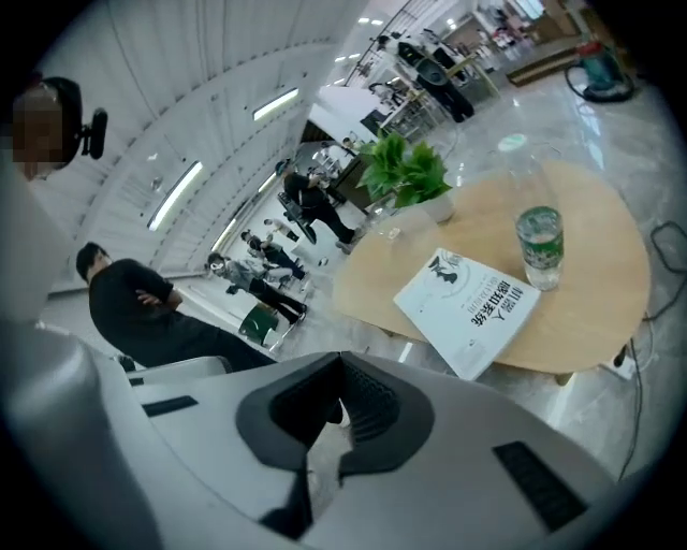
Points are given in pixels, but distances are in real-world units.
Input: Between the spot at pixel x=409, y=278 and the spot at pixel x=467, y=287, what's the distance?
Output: ~0.18 m
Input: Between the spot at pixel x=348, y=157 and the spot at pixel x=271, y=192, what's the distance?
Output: ~2.78 m
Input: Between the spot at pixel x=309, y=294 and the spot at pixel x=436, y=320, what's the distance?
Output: ~2.54 m
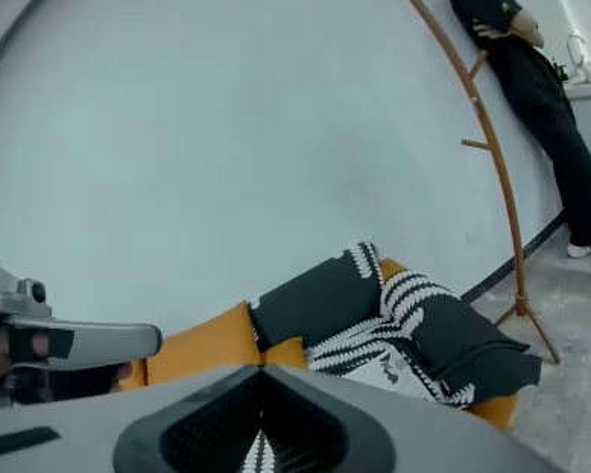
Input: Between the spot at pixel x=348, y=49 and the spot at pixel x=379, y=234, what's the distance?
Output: ~0.75 m
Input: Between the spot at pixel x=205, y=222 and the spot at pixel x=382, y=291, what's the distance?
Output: ~0.74 m
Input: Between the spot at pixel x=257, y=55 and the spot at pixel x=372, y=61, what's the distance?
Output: ~0.45 m
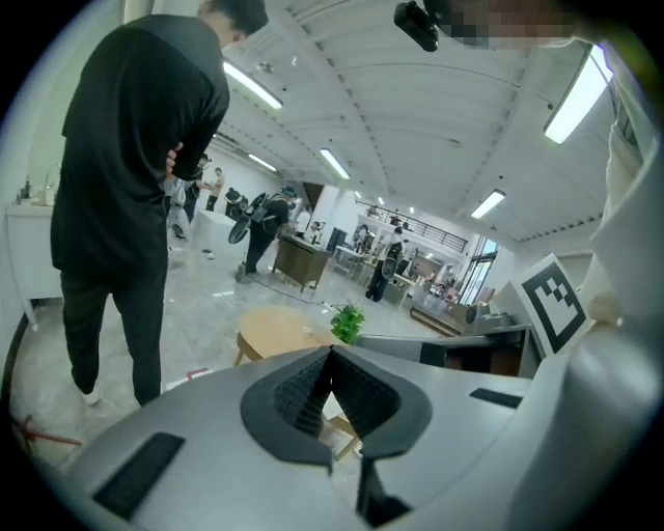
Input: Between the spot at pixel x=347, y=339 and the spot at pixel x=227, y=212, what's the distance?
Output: ~4.29 m
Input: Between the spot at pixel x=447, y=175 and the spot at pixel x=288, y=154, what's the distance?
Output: ~4.23 m
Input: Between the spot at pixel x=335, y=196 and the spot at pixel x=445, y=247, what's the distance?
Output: ~4.01 m
